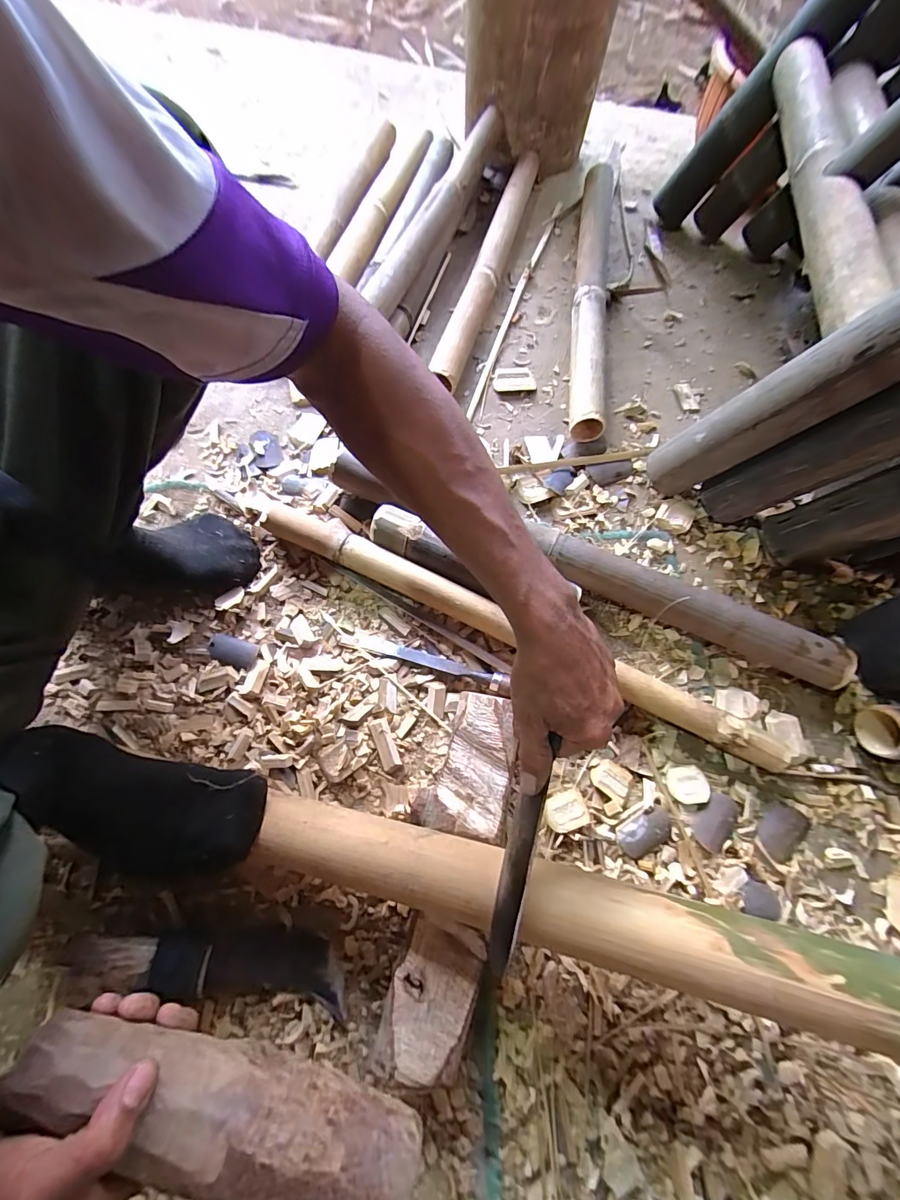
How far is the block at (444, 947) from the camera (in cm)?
42.1
